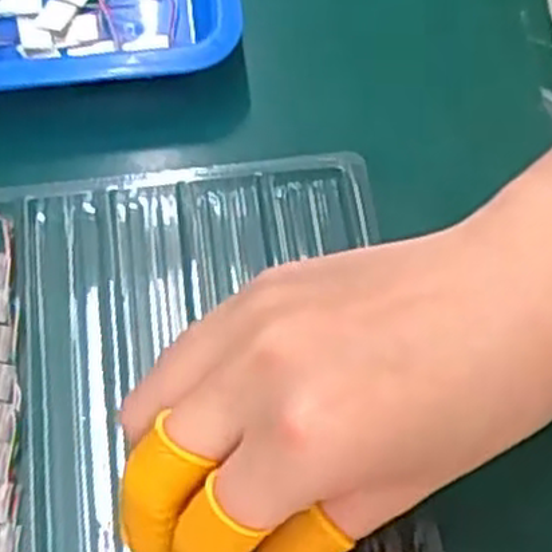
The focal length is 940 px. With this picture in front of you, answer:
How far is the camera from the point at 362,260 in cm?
24.7

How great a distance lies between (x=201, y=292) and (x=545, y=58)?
159mm

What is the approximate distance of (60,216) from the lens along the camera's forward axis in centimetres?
31.8

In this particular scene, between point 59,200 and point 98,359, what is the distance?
0.191 ft

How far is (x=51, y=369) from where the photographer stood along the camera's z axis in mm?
298

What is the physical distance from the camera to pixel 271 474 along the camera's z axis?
0.21m

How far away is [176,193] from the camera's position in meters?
0.33

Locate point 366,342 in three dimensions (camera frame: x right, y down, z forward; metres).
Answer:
(0.021, 0.016, 0.221)

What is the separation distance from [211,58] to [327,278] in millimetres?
122

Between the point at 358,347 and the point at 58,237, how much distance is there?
0.14 meters

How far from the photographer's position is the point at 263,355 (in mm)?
221

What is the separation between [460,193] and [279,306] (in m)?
0.15

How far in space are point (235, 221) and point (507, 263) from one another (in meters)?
0.12

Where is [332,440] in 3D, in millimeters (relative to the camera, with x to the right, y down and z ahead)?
(12, 36, 209)

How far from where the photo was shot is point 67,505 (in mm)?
279

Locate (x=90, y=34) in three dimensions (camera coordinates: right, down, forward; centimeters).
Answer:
(-7.0, -9.1, 34.9)

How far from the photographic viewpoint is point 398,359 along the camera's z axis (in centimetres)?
22.0

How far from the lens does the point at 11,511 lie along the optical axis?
0.900 ft
